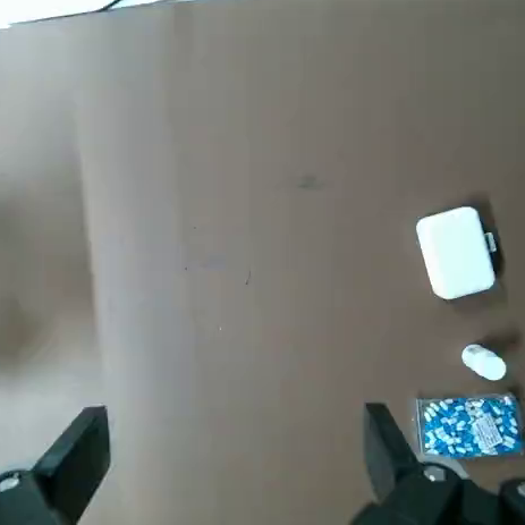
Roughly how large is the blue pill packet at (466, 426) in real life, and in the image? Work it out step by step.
Physical span ≈ 13.5 cm
Edge pixels: (419, 430), (522, 423)
Span in pixels = √((522 - 419)² + (430 - 423)²) = 103 px
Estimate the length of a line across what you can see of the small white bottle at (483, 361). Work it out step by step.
Physical span ≈ 6.1 cm
Edge pixels: (464, 348), (503, 375)
Span in pixels = √((503 - 464)² + (375 - 348)²) = 47 px
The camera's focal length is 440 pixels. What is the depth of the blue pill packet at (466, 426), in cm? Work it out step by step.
Depth = focal length × physical span / span in pixels = 440 × 13.5 / 103 = 57.7 cm
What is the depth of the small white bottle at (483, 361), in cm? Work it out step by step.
Depth = focal length × physical span / span in pixels = 440 × 6.1 / 47 = 57.1 cm
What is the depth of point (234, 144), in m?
0.587
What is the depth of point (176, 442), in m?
0.603
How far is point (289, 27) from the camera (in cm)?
57.9
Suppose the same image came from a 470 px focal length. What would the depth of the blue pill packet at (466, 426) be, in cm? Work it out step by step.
Depth = focal length × physical span / span in pixels = 470 × 13.5 / 103 = 61.6 cm
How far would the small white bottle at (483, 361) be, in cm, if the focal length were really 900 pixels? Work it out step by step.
Depth = focal length × physical span / span in pixels = 900 × 6.1 / 47 = 116.8 cm
